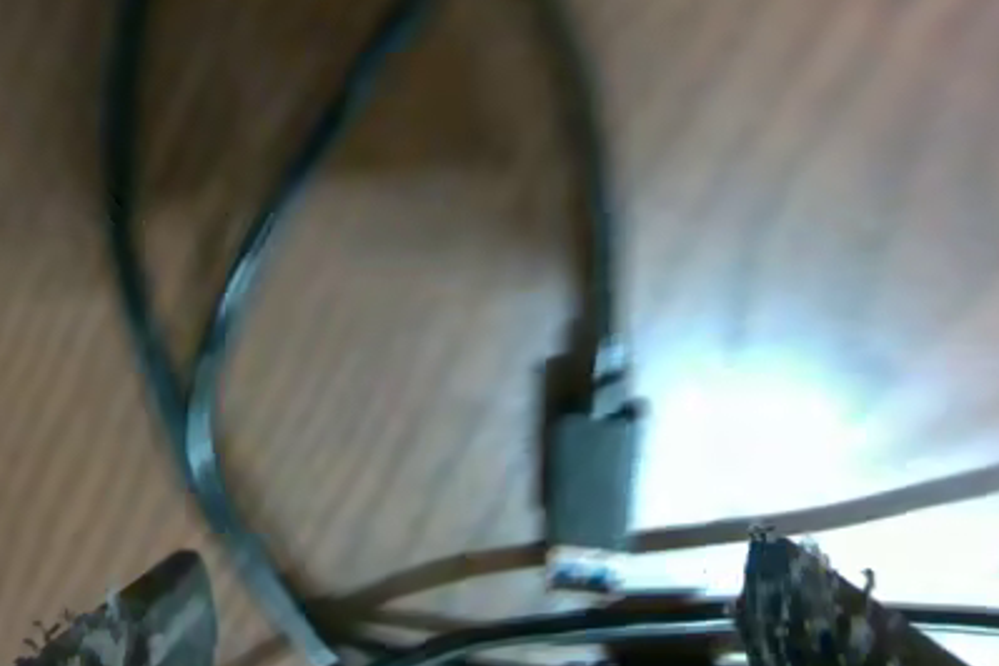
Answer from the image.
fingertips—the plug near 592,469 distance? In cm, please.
~5.0 cm
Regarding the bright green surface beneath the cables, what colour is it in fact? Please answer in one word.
Brown
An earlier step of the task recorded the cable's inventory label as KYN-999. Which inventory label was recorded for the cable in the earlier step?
The recorded inventory label was KYN-999.
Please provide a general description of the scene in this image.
Several dark cables lie across a brown surface with a wood-like grain, and one of them ends in a rectangular connector. A bright glare covers part of the surface on the right. The tips of two gripper fingers are visible at the bottom edge, and the image is somewhat blurred.
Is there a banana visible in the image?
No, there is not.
